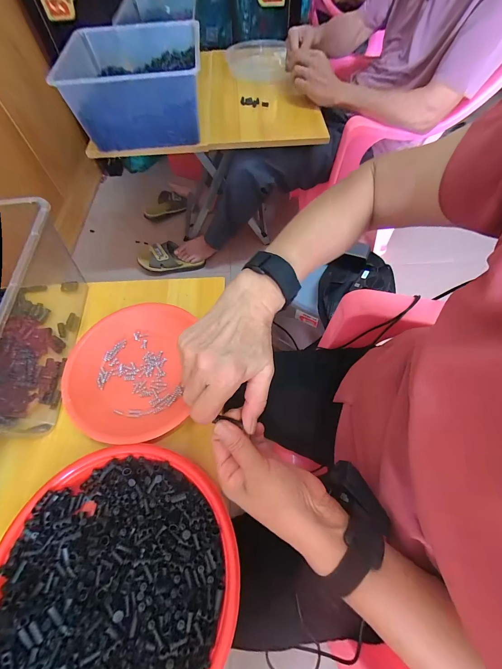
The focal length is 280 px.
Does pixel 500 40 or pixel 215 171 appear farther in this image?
pixel 215 171

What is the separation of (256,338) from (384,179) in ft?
0.73

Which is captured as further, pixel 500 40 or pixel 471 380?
pixel 500 40

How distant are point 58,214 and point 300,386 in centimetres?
129.5

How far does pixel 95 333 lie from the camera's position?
39.7 centimetres

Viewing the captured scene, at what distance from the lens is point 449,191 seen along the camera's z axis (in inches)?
9.25

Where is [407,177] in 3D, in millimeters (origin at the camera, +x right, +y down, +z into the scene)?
(160, -161, 283)

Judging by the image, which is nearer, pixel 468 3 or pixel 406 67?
pixel 468 3

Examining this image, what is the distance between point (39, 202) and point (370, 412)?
19.35 inches

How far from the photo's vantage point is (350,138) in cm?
73.6

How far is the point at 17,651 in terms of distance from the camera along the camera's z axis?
0.24 meters

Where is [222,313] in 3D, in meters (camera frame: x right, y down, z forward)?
(-0.026, -0.019, 0.253)

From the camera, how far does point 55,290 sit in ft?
1.51

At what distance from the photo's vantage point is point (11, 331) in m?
0.41

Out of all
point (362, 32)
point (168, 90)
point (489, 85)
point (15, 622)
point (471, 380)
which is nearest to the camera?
point (471, 380)

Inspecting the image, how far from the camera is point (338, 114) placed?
80.3 centimetres

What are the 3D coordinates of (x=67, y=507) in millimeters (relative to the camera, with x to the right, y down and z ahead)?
(-200, 188, 300)

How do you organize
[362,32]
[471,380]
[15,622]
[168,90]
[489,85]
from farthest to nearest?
[362,32] > [489,85] > [168,90] > [15,622] > [471,380]

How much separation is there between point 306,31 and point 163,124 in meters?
0.47

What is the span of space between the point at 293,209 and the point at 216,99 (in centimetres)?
55.6

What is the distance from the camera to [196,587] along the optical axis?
0.27 meters

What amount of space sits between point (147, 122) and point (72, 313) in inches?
18.17

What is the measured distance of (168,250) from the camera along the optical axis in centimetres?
110.9
